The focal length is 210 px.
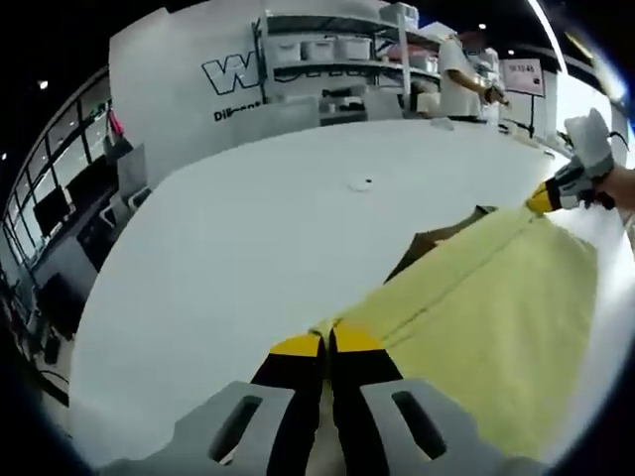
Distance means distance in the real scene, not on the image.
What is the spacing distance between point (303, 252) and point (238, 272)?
0.064m

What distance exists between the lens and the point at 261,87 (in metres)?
1.855

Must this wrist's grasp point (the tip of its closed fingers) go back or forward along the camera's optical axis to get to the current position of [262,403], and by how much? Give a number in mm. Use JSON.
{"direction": "back", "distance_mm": 75}

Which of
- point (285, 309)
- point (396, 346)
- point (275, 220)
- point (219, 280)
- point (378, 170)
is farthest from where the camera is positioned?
point (378, 170)

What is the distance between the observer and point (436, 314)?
0.117 m

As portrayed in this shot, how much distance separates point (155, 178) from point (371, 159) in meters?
2.435

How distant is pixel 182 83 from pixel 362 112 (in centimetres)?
197.5

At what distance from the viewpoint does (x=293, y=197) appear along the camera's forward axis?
286mm

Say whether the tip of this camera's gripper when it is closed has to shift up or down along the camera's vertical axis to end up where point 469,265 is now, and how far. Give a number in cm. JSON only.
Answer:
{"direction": "up", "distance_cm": 2.9}

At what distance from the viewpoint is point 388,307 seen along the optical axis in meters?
0.127

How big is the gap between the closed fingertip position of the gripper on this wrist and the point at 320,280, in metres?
0.045

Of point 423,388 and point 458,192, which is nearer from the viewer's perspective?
point 423,388

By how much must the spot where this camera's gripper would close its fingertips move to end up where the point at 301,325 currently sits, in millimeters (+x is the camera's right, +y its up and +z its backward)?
(-12, -10, -11)

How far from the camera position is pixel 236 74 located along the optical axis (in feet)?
5.421

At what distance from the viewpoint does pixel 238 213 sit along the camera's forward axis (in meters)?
0.271

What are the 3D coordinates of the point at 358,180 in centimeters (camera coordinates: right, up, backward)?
(5.4, 8.5, -30.6)

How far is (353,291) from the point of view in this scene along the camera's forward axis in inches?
6.03

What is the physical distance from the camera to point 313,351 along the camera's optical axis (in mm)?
87

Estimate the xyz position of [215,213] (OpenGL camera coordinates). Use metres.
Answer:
(-0.158, 0.036, -0.283)

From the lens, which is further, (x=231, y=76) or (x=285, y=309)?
(x=231, y=76)

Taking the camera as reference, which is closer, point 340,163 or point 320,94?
point 340,163

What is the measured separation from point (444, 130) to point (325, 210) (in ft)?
2.531

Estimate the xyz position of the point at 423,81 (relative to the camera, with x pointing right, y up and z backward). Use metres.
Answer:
(1.348, 2.092, -2.004)

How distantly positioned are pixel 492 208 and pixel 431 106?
237.3 cm

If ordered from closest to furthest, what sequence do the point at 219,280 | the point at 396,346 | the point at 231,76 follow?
the point at 396,346, the point at 219,280, the point at 231,76

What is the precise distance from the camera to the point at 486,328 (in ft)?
0.322

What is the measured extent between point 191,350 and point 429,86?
3254 mm
